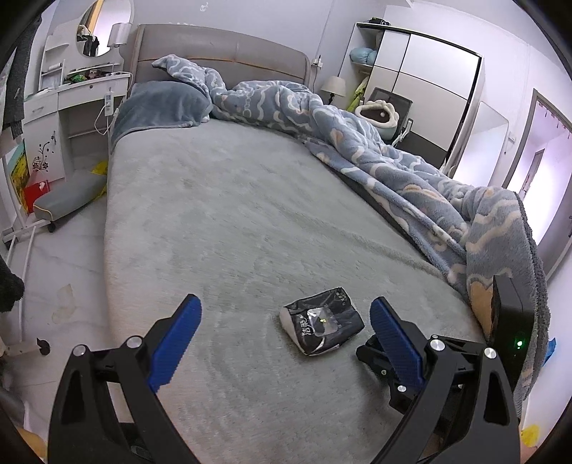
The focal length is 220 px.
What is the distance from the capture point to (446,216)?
0.354 metres

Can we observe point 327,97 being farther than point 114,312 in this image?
Yes

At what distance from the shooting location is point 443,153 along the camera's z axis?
4.914 feet

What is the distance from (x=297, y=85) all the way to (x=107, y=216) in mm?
1625

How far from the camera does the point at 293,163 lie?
56.4cm

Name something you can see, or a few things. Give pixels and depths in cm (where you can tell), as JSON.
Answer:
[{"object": "white dressing table", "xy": [70, 103]}, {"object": "rumpled blue patterned blanket", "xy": [410, 167]}, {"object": "padded stool", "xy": [68, 196]}, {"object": "wardrobe", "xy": [421, 96], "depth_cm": 145.6}, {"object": "grey pillow", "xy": [161, 103], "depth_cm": 63.7}]

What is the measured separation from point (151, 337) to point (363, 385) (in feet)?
0.598

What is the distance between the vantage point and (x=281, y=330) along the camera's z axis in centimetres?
19.4

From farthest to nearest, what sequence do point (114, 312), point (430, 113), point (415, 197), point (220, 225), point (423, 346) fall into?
point (430, 113)
point (415, 197)
point (220, 225)
point (114, 312)
point (423, 346)

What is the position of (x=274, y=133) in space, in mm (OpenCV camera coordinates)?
(-38, -410, 807)

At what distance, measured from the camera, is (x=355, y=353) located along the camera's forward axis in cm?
18.6

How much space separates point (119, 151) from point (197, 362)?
629 mm

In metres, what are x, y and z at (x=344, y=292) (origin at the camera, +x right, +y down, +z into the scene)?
(0.063, 0.059, 0.219)

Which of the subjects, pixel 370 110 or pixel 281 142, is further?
pixel 370 110

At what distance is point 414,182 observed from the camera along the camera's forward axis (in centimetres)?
42.3

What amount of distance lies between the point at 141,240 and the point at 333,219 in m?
0.307

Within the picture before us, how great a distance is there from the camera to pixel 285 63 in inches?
57.95

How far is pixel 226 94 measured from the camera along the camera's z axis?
80.0 cm
